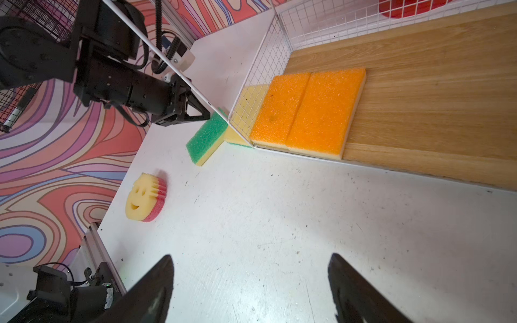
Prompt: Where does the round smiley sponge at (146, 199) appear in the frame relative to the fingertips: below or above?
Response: above

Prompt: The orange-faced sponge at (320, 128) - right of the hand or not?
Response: yes

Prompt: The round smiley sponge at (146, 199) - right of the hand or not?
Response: no

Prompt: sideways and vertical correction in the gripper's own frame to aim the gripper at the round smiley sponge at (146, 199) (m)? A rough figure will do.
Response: 0.22 m to the left; 0.16 m down

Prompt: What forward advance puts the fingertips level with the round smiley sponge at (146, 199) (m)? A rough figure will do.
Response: 0.26 m

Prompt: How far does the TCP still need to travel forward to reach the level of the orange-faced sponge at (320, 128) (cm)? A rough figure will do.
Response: 16 cm

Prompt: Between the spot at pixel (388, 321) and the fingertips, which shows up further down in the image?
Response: the spot at pixel (388, 321)

